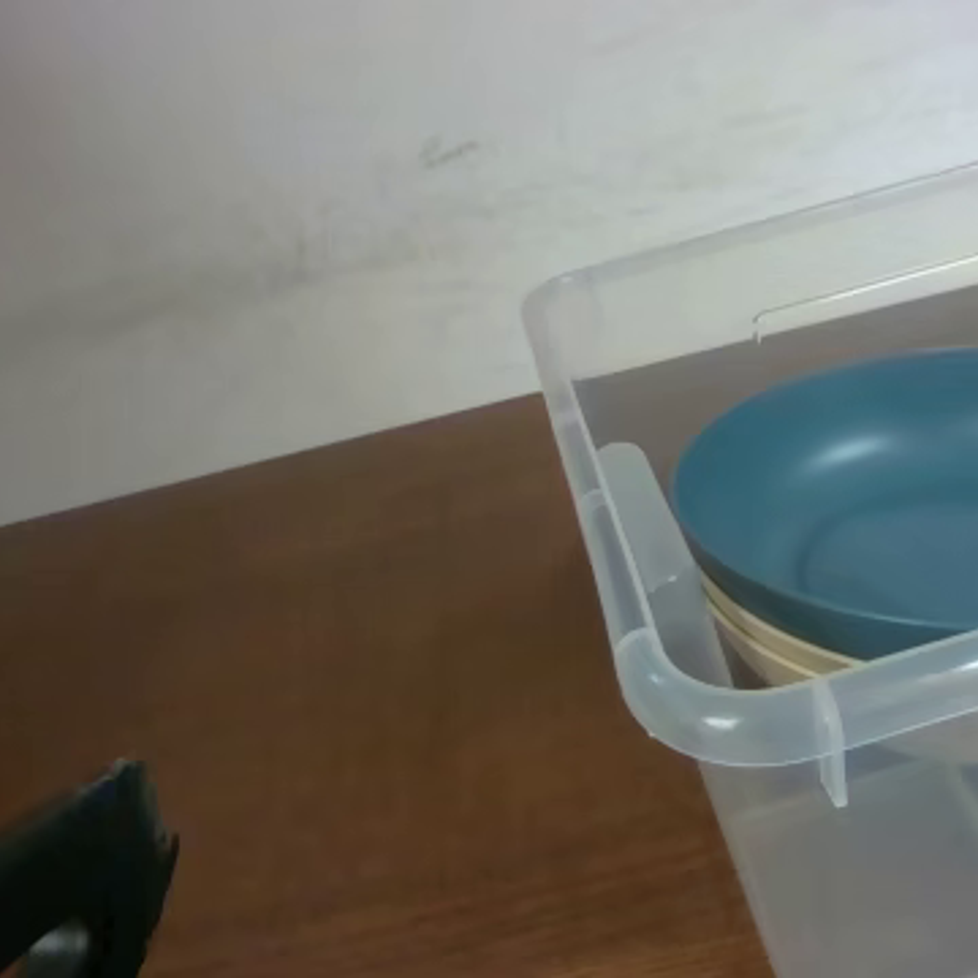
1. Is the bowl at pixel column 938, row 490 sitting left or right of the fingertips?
Right
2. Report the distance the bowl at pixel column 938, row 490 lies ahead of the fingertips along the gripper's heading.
261 millimeters
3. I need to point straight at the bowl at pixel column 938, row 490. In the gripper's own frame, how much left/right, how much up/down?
Right: 144 millimeters / down: 90 millimeters
